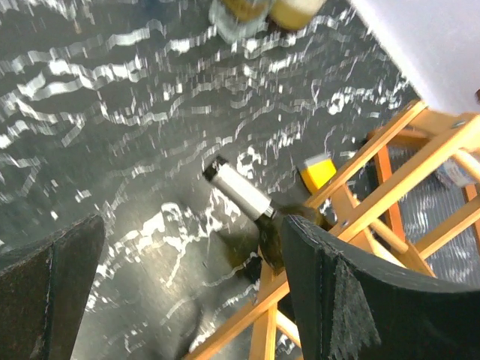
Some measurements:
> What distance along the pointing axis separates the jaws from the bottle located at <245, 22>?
365 mm.
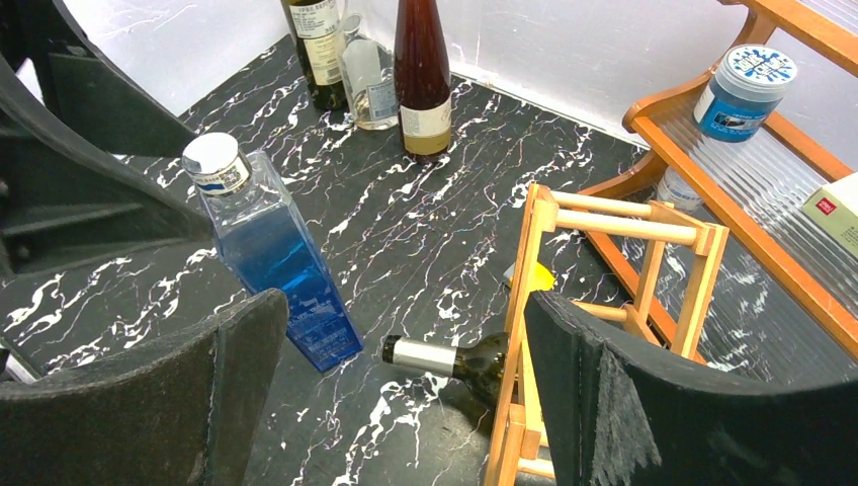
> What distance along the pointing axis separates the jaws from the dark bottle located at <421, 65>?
418 mm.
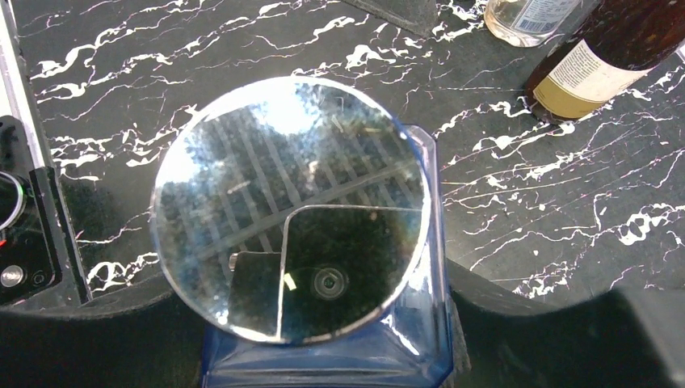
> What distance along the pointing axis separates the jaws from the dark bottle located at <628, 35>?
180 mm.
